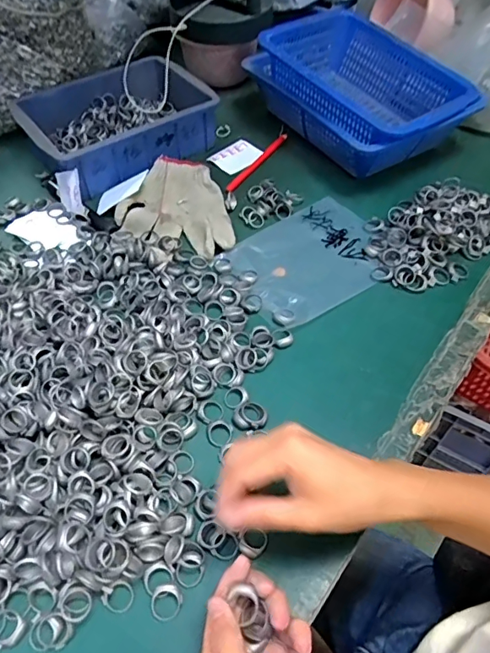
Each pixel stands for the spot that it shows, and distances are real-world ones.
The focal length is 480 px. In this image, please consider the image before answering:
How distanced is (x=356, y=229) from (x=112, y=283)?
305 mm

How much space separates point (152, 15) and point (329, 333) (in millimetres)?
789

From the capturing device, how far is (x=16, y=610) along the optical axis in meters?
0.337

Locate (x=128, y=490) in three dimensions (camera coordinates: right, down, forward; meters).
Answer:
(-0.090, 0.127, 0.367)

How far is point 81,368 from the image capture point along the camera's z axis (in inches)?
17.18

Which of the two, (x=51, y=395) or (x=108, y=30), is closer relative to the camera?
(x=51, y=395)

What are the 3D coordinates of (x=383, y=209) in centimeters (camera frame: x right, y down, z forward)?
(18.4, -15.7, 63.8)

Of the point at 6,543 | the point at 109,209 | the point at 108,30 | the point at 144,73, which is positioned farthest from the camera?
the point at 108,30

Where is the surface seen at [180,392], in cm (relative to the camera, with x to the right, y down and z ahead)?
(-6.0, 6.1, 43.9)

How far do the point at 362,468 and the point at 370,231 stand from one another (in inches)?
14.44

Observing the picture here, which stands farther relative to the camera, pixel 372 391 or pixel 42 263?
pixel 42 263

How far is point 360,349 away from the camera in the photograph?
1.582ft

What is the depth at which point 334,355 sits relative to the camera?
0.476 m

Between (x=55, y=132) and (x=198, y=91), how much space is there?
221 millimetres

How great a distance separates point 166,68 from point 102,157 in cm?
23.8

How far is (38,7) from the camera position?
655 millimetres

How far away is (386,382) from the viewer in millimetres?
460

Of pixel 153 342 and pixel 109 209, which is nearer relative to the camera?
pixel 153 342

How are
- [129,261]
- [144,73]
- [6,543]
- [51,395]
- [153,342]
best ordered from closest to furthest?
[6,543] < [51,395] < [153,342] < [129,261] < [144,73]

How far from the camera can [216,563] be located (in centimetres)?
35.8

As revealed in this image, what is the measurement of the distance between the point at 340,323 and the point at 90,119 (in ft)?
1.651

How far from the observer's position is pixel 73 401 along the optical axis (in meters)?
0.425

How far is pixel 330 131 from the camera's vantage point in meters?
0.644
